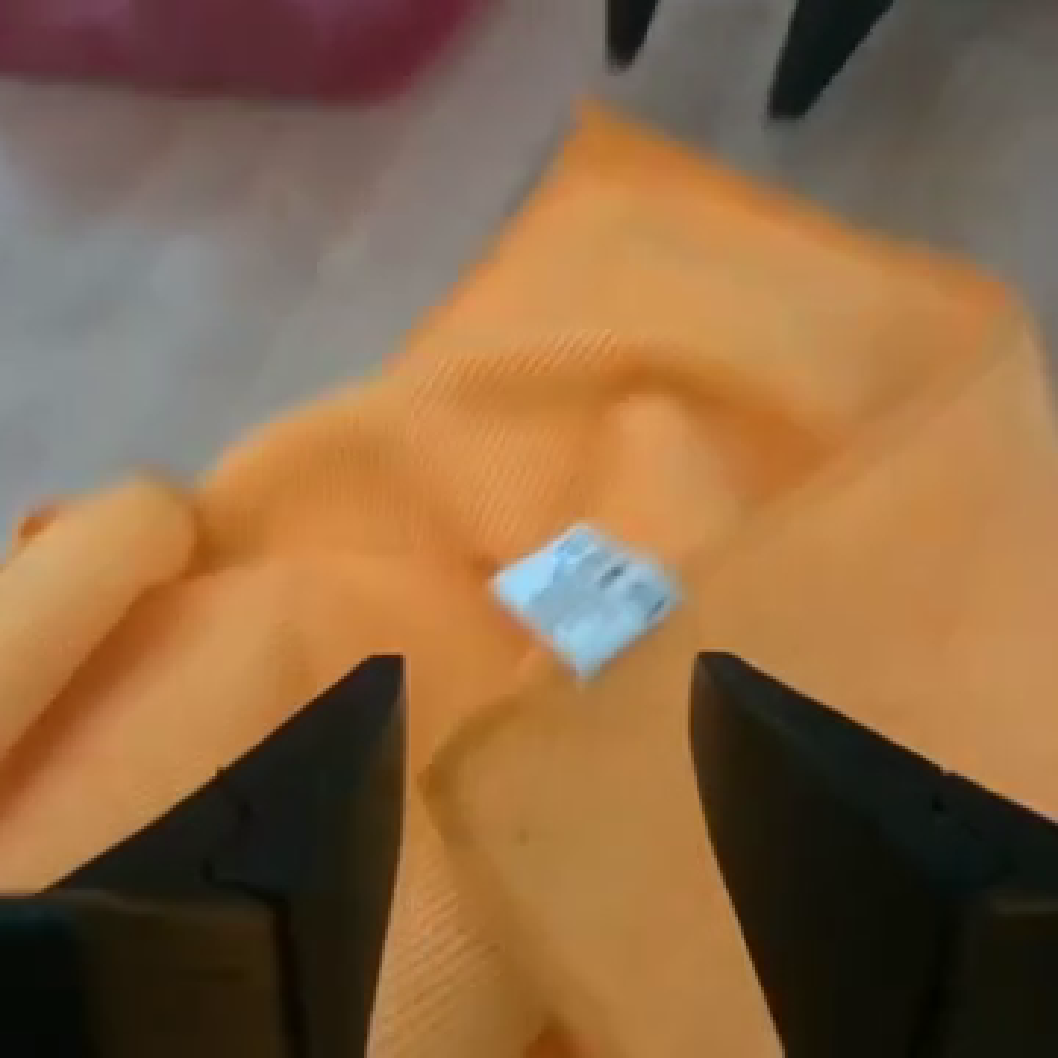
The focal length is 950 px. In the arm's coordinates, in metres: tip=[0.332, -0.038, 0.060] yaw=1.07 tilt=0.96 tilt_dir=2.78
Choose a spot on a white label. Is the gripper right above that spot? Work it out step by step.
White label: at (586, 589)
Spot straight below the gripper: (586, 822)
Error right in the picture ≈ 0.003 m
Error up in the picture ≈ 0.036 m
Picture right, in the arm's axes = (cos(yaw), sin(yaw)) = (cos(1.07), sin(1.07)) = (0.480, 0.877)
Picture up, in the arm's axes = (-sin(yaw), cos(yaw)) = (-0.877, 0.480)
Move = error right × picture right + error up × picture up = 0.003 × (0.480, 0.877) + 0.036 × (-0.877, 0.480) = (-0.030, 0.020) m
New position = tip + move = (0.332, -0.038) + (-0.030, 0.020) = (0.302, -0.018) m
Distance to move = √((-0.030)² + 0.020²) = 0.036 m
Lined up (within 0.02 m)? 0.036 ≥ 0.02, so no
